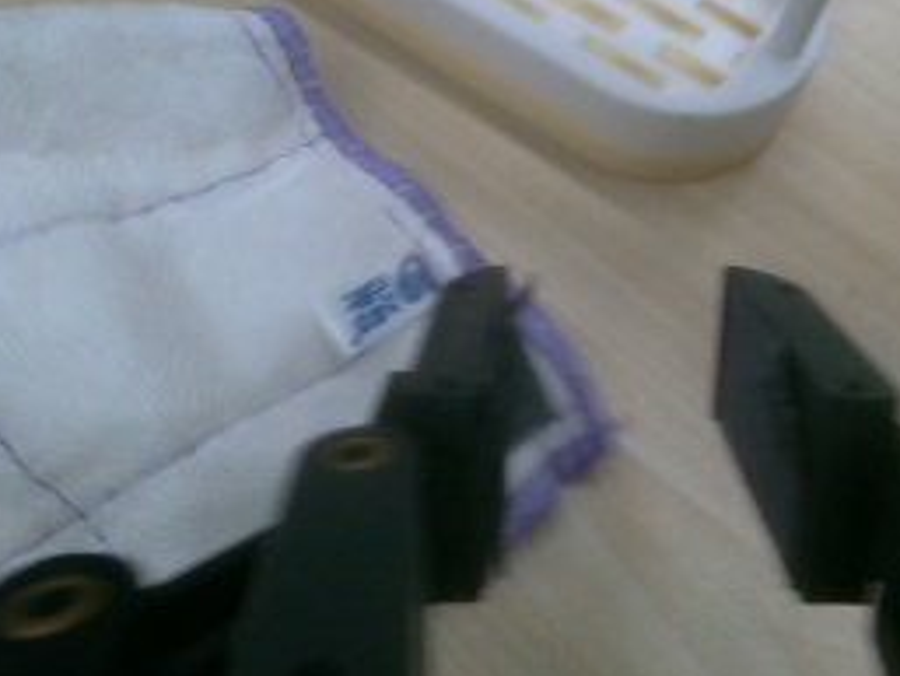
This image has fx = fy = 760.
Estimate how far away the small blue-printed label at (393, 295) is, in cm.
15.5
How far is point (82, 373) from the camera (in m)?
0.138
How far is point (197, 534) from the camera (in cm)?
11.9
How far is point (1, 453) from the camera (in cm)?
13.2
